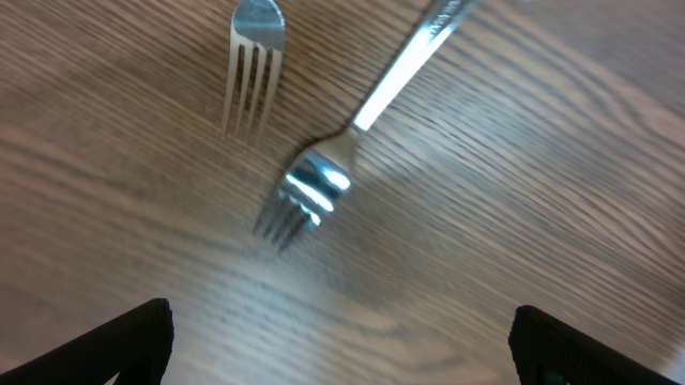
Based on this photo, what's the distance between the spot at pixel (283, 91) and the spot at pixel (106, 80), in cm?
8.4 centimetres.
Estimate how far from the lens the spot at pixel (283, 91) is. In cm, please.
16.4 centimetres.
Are the camera and the spot at pixel (34, 277) less than 30 centimetres apart? Write 1 for yes and 0 for no.
1
Depth estimate for the spot at pixel (113, 294), please. In cm, please.
18.6 centimetres.
